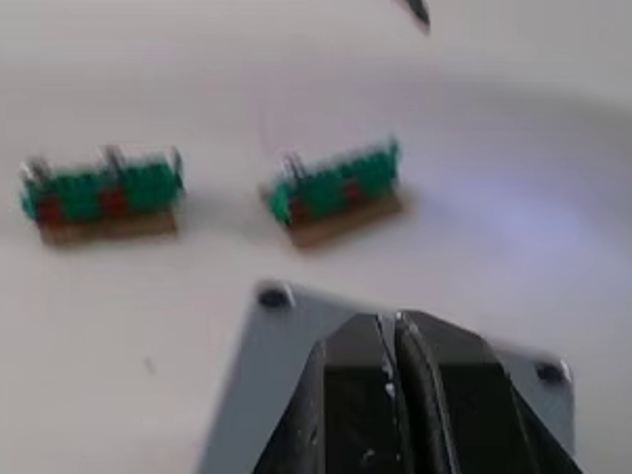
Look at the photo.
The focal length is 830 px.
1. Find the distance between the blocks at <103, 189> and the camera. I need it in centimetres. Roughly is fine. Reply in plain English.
Looking through the camera, the blocks at <103, 189> is about 25 centimetres away.
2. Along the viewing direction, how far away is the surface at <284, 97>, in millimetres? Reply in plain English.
The surface at <284, 97> lies at roughly 314 millimetres from the camera.
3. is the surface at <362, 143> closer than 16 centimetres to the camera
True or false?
false
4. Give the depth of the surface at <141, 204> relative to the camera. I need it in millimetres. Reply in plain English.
The estimated depth of the surface at <141, 204> from the camera is 259 millimetres.
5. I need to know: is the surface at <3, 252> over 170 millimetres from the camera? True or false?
true
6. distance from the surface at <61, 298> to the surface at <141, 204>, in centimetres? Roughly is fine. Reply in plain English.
As the crow flies, the surface at <61, 298> to the surface at <141, 204> is 4 centimetres.
